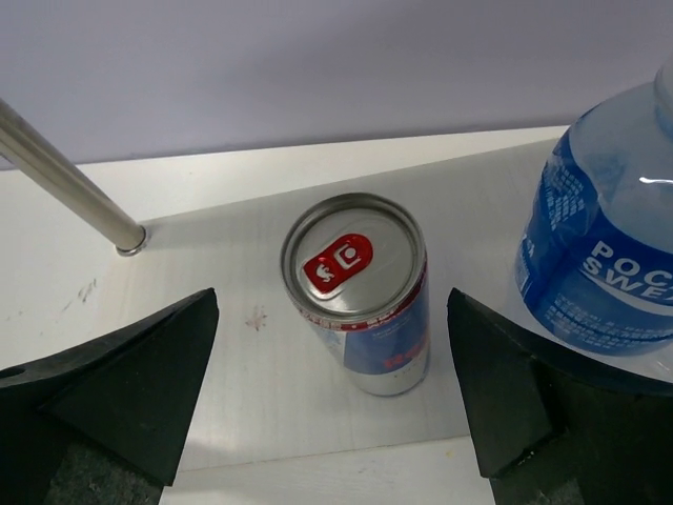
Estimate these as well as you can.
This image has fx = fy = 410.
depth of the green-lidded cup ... green-lidded cup not visible
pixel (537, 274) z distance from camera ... 6 inches
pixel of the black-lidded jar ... not in view
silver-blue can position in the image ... (358, 289)
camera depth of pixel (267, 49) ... 14 inches
